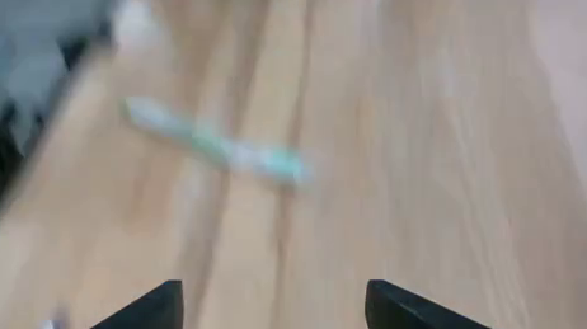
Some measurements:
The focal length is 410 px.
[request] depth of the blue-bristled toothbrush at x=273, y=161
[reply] roughly 312 millimetres
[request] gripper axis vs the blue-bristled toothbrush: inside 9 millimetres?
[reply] no
